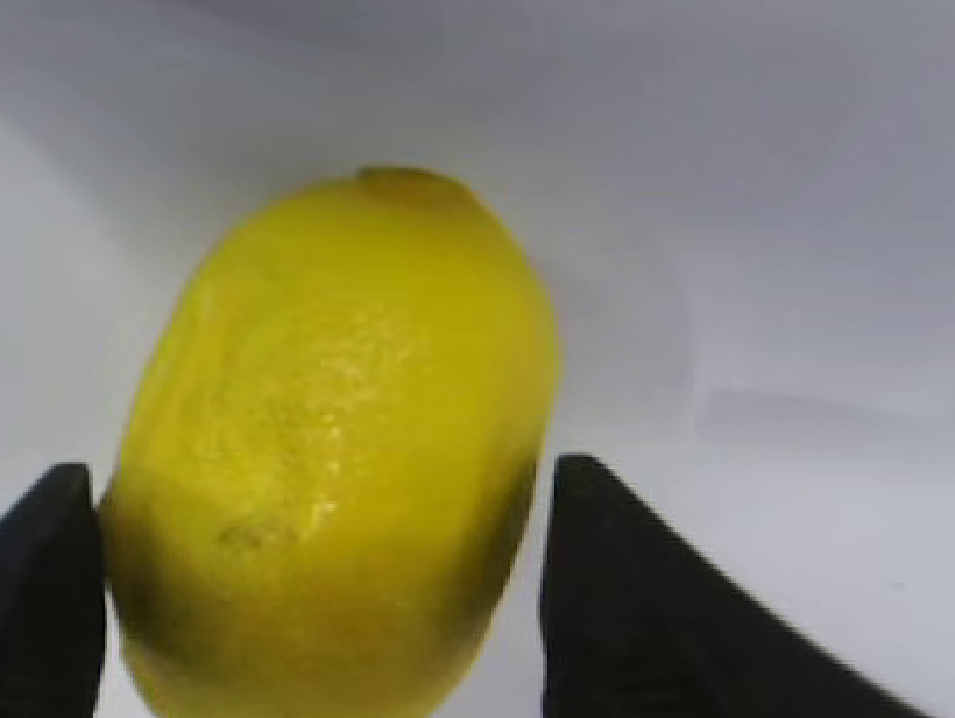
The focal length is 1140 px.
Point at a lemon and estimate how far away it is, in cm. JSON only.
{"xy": [313, 509], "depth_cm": 11.1}
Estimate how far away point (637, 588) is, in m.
0.09
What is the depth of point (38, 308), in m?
0.15
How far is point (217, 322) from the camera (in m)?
0.12
